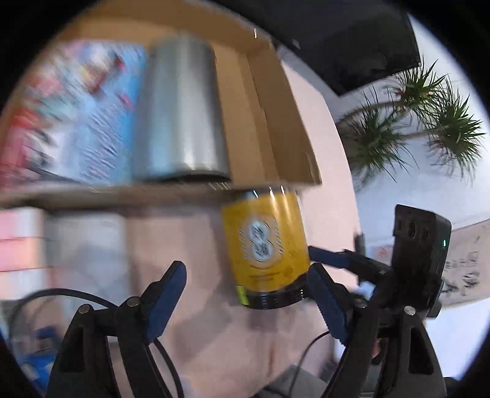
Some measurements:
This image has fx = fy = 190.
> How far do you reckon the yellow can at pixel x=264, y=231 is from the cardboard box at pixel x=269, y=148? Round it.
I'd say 17 cm.
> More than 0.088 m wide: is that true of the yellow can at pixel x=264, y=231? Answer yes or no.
No
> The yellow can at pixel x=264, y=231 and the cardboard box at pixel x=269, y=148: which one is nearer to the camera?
Closer: the yellow can
